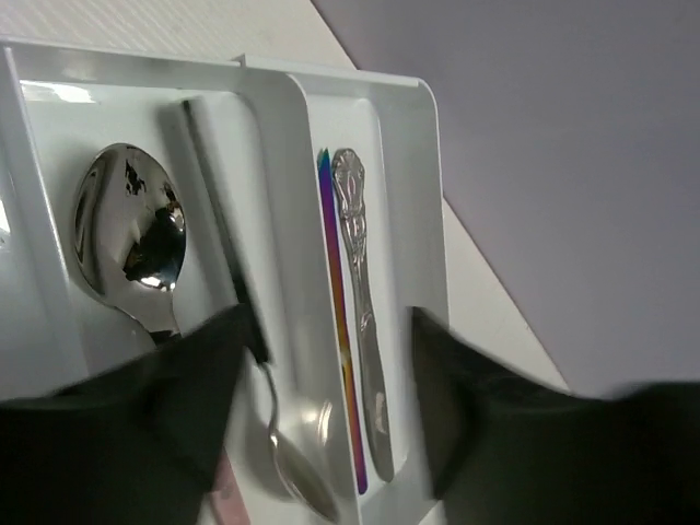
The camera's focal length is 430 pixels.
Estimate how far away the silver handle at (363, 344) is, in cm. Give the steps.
Physical span: about 21.2 cm
Edges: (345, 148), (375, 468)
Apparent span = sqrt((375 - 345)^2 + (468 - 148)^2) = 321 px
Depth = focal length * physical span / apparent span = 430 * 21.2 / 321 = 28.4 cm
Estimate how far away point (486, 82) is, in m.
0.24
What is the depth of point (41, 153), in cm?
14.1
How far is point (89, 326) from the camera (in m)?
0.15
